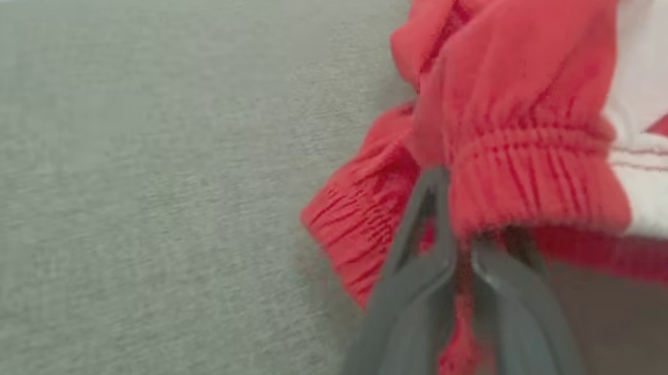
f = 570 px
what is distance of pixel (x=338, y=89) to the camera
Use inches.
10.1 inches
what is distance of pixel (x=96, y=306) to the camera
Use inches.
6.8 inches
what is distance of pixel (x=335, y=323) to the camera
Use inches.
6.6 inches
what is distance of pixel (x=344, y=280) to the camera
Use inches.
6.1 inches
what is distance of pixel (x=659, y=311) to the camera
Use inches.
6.7 inches
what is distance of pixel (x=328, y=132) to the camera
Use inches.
9.1 inches
